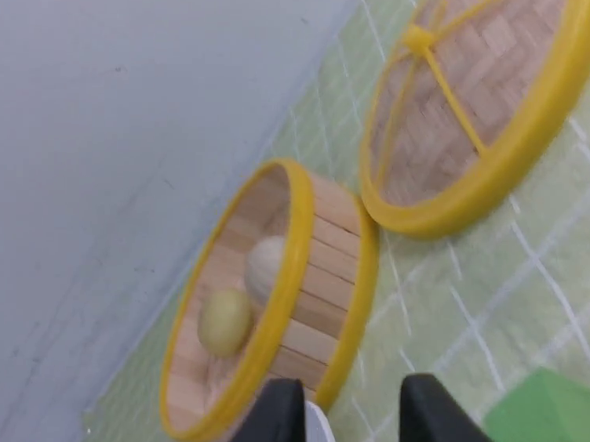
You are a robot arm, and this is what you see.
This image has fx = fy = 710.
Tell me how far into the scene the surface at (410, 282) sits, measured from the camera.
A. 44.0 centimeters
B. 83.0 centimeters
A.
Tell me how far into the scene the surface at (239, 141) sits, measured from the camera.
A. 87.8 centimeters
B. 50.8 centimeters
A.
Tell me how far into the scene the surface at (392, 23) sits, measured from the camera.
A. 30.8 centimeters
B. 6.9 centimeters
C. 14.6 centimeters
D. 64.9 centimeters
D.
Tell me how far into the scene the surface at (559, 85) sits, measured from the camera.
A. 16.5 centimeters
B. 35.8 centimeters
B.
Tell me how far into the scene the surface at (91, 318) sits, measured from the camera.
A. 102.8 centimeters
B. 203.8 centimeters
A.
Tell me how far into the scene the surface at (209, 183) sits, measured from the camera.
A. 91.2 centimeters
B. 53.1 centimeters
A.
